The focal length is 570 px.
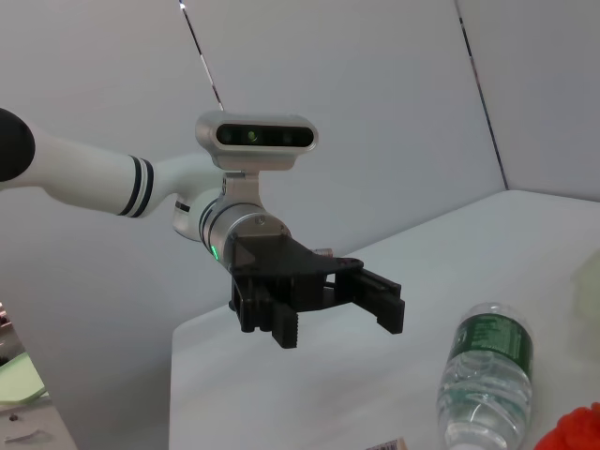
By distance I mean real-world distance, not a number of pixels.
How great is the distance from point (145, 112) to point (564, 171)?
0.601m

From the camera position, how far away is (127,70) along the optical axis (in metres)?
0.813

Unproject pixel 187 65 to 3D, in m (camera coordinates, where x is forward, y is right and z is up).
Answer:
(0.827, -0.172, 0.234)

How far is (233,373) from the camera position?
636 millimetres

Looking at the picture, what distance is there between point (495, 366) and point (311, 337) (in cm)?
30.0

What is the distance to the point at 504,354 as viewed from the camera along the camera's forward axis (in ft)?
1.282

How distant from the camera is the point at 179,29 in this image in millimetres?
817

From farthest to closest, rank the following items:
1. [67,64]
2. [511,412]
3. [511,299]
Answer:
[67,64]
[511,299]
[511,412]

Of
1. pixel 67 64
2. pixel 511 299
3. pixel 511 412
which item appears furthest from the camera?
pixel 67 64

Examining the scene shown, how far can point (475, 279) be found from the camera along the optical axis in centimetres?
65.3

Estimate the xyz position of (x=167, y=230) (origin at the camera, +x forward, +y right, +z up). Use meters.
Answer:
(0.853, -0.209, -0.006)

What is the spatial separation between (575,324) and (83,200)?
0.433m

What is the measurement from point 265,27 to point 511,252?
1.538 ft

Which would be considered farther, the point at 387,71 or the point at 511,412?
the point at 387,71

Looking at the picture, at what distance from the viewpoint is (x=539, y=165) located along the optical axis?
2.784 feet

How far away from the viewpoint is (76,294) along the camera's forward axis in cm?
83.5

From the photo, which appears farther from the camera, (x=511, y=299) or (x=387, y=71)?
(x=387, y=71)

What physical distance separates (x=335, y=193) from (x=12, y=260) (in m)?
0.479

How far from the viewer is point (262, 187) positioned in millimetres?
877

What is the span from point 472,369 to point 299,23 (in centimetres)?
61.8

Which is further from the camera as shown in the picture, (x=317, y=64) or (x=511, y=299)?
(x=317, y=64)

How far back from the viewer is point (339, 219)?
907 mm

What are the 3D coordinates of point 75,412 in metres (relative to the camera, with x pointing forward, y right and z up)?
(0.868, -0.349, -0.281)
